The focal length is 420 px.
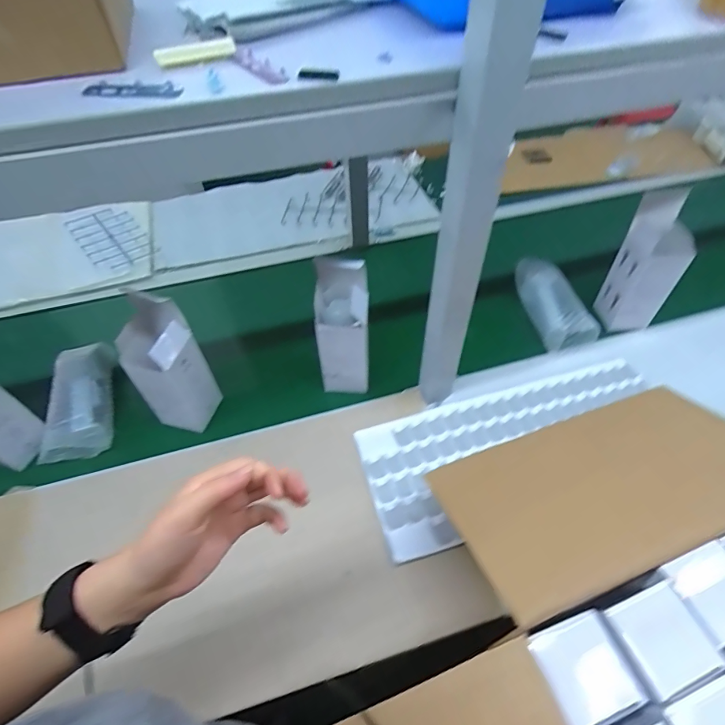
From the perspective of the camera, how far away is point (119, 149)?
33.6 cm

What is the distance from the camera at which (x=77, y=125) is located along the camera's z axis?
307 millimetres

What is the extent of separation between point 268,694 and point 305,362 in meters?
0.47

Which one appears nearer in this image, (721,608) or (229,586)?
(721,608)

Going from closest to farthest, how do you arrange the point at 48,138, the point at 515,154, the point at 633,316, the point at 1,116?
the point at 48,138, the point at 1,116, the point at 633,316, the point at 515,154

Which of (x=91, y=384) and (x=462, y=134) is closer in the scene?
(x=462, y=134)

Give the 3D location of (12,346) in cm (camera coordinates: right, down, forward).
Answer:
(-70.8, -3.3, 85.8)

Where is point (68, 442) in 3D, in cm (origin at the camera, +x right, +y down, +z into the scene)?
(-43.4, 11.8, 62.6)

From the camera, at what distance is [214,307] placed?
97.5 cm

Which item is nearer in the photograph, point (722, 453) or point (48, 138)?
point (48, 138)

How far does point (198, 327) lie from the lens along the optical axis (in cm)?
99.3

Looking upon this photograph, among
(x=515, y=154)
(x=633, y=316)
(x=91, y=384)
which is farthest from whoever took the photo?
(x=515, y=154)

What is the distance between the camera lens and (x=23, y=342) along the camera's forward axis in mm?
861

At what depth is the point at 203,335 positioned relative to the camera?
3.312ft

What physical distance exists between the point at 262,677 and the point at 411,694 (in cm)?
18.9

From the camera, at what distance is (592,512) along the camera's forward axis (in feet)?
1.46

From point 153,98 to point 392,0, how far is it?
312mm

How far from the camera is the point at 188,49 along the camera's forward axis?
0.36m

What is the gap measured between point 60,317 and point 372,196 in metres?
0.76

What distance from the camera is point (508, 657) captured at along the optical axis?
0.35 m

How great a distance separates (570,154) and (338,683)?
1.40 meters

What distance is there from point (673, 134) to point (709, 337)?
2.613ft

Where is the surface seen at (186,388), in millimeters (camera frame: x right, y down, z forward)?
(-271, 39, 651)
